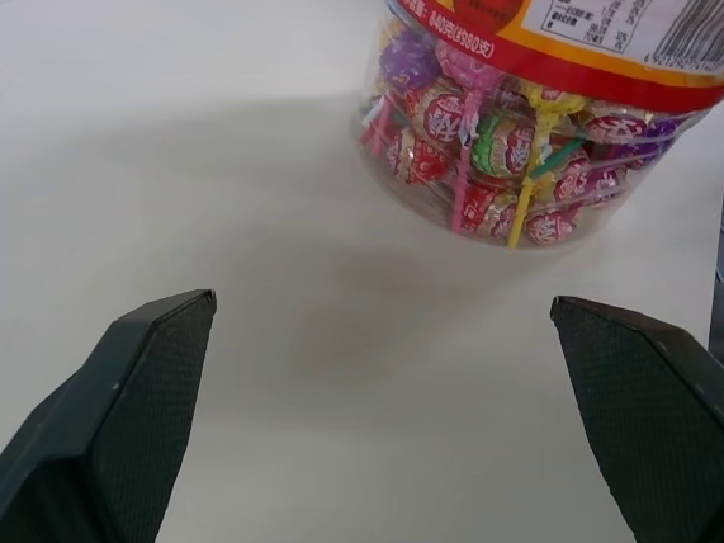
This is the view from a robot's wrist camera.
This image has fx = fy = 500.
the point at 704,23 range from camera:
5.1 inches
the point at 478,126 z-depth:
6.7 inches
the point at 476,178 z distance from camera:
7.3 inches
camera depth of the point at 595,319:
3.5 inches
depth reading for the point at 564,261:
8.7 inches
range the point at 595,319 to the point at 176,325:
2.8 inches
